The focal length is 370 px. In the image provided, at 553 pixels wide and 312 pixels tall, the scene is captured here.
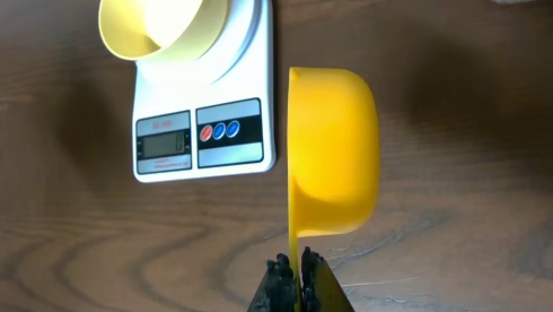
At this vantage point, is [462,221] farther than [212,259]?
No

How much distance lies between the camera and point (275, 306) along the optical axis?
6.8 cm

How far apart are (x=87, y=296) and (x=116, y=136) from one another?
16.9cm

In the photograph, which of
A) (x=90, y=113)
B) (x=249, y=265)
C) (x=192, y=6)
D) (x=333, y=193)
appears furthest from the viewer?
(x=90, y=113)

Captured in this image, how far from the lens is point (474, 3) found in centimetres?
27.0

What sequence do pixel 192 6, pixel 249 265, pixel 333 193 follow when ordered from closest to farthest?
pixel 333 193 → pixel 249 265 → pixel 192 6

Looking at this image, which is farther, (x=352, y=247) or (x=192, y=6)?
(x=192, y=6)

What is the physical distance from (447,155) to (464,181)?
21 mm

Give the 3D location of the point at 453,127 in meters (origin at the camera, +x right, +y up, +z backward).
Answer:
(0.127, 0.021, -0.258)

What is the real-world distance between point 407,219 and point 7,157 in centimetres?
50.6

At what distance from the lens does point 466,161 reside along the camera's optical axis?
25.0 centimetres

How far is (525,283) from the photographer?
0.724 ft

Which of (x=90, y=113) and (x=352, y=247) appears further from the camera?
(x=90, y=113)

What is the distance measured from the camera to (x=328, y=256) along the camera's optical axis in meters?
0.278

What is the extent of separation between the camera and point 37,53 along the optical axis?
50.9 cm

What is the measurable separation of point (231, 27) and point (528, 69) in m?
0.229

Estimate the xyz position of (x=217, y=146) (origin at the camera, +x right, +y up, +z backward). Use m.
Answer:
(-0.051, 0.008, -0.323)

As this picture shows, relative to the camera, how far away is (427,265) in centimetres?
24.7

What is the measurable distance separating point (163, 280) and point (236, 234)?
0.088 metres

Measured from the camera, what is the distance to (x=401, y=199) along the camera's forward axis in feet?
0.864

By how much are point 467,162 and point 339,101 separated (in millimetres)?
187

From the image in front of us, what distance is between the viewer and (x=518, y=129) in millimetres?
240

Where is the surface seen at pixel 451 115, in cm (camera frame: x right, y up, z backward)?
(12.7, 2.9, -26.0)
